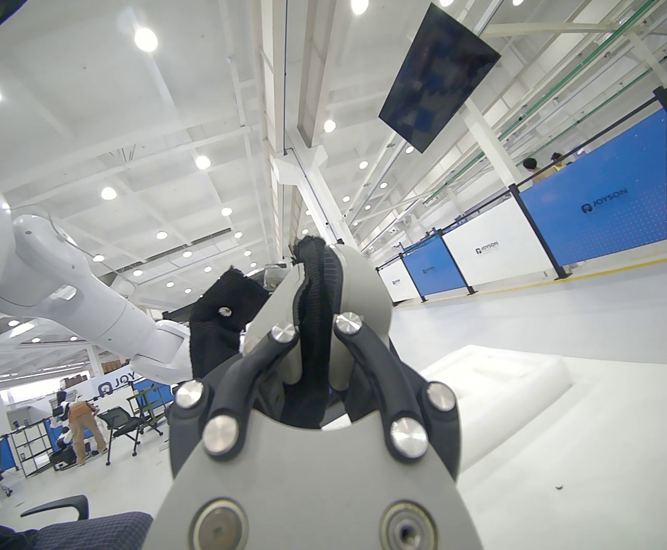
**Question:** Along the viewing direction, how far away is the hanging black screen near (437, 73)?
(A) 2.39 m
(B) 5.01 m
**Answer:** (A)

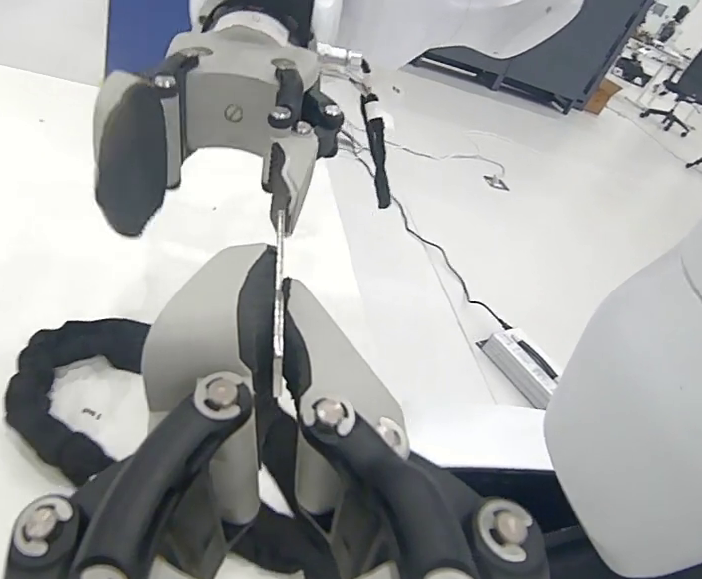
**Question:** Along the viewing direction, how far away is the point at (473, 388)?
(A) 1.38 m
(B) 0.88 m
(C) 0.56 m
**Answer:** (A)

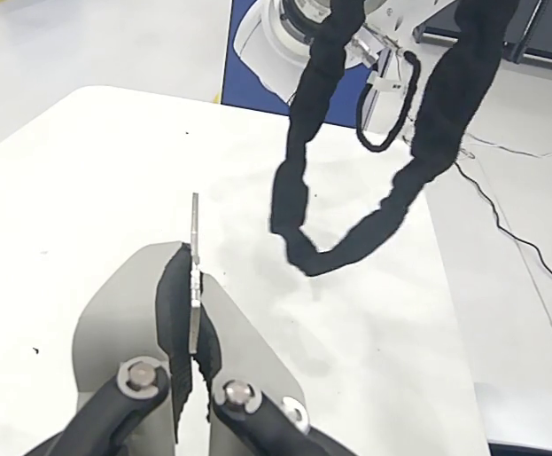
**Question:** Along the viewing direction, how far away is the point at (550, 322)?
(A) 13.26 m
(B) 3.02 m
(C) 6.33 m
(D) 1.44 m
**Answer:** (D)

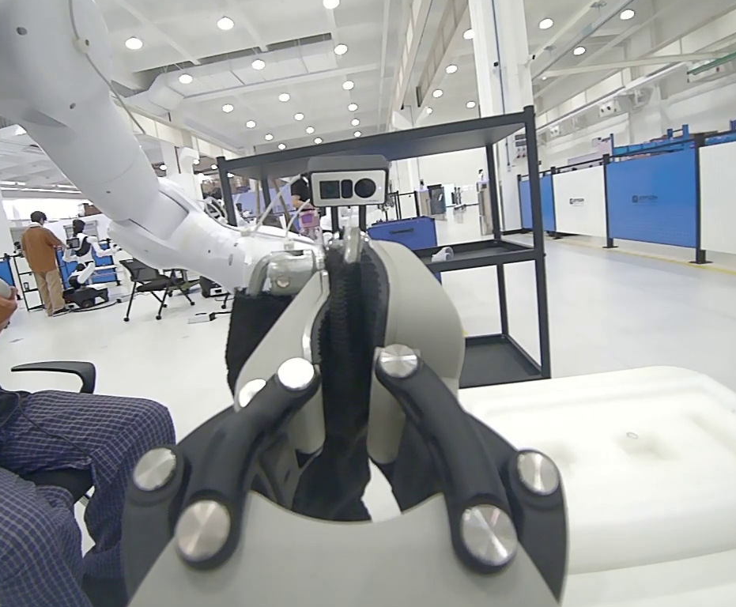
**Question:** Along the viewing direction, how far away is the white foam tray near (659, 439)?
(A) 0.66 m
(B) 0.39 m
**Answer:** (B)

